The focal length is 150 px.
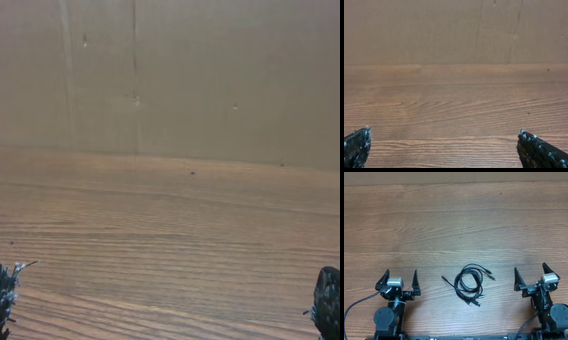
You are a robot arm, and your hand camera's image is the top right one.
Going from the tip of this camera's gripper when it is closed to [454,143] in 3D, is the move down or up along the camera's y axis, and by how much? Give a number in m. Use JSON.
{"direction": "down", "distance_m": 0.080}

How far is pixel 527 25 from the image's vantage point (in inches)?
23.29

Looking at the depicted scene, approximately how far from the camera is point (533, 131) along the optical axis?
329 mm

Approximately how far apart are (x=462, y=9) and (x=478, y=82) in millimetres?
265

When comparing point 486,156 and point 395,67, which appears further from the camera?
point 395,67

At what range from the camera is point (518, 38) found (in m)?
0.611

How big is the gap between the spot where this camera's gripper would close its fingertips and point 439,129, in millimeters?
233

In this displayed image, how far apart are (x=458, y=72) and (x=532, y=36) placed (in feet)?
1.084

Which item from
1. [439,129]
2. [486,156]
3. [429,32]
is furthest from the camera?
[429,32]

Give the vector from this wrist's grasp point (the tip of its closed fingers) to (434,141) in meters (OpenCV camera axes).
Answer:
(-0.034, 0.077, 0.195)

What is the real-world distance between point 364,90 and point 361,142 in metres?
0.409

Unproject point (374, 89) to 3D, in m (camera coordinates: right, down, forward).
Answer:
(-0.242, 0.017, 0.434)

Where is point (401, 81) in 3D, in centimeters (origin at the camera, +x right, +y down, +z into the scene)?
(-17.8, -0.9, 48.5)

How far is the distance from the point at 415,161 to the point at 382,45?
0.466 meters

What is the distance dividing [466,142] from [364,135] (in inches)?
9.27

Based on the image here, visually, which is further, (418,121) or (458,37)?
(458,37)

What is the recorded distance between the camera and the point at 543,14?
0.580 metres

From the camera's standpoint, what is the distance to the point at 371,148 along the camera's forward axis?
10.56 inches

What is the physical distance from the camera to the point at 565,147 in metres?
0.297

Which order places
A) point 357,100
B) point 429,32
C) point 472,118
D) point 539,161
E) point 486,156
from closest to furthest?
1. point 539,161
2. point 486,156
3. point 472,118
4. point 357,100
5. point 429,32

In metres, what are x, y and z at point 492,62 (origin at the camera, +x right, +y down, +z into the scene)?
(0.152, -0.091, 0.646)

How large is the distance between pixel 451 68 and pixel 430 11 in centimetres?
21.5

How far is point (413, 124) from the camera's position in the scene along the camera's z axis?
325 mm

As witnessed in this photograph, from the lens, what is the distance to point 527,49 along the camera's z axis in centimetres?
63.6

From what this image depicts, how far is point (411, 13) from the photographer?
1.713 ft

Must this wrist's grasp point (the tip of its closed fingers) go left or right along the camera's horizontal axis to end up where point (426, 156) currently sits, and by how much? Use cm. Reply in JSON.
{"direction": "left", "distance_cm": 4.6}

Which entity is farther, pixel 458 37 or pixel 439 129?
pixel 458 37
